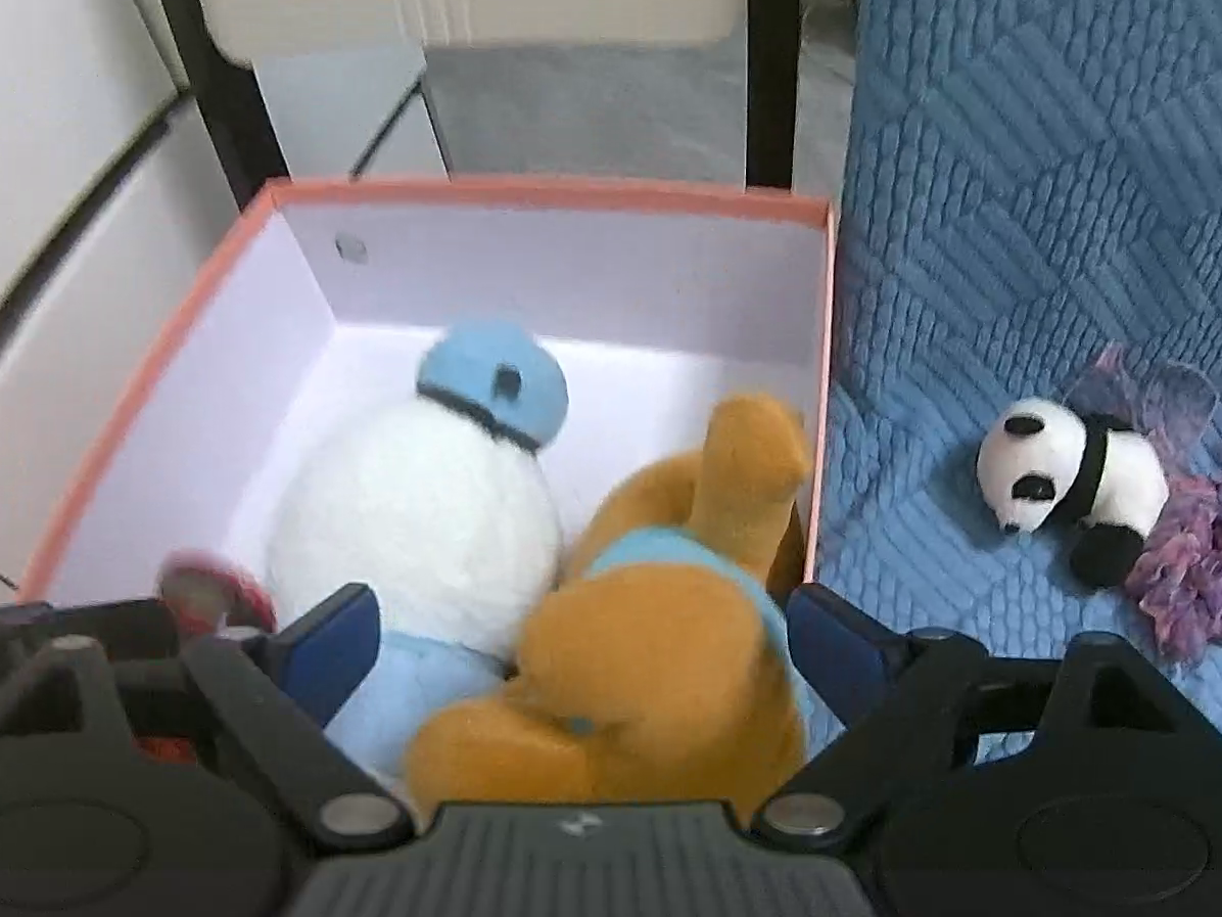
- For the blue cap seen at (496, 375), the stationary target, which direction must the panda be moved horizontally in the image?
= left
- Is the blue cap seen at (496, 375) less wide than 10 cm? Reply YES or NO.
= YES
